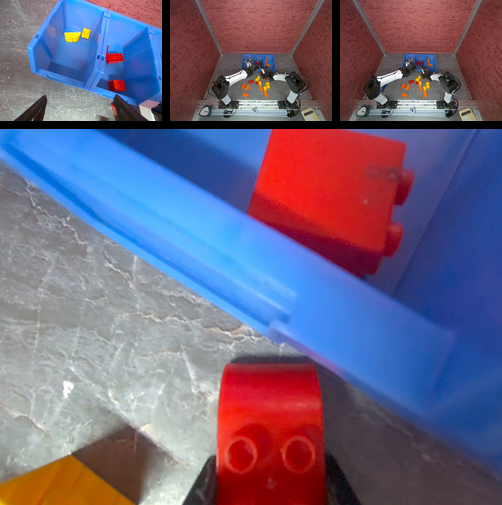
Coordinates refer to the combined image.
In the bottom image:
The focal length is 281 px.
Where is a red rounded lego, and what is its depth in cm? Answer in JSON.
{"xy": [270, 410], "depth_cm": 8.4}
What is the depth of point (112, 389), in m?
0.107
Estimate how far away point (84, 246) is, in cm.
11.8
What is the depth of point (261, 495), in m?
0.080
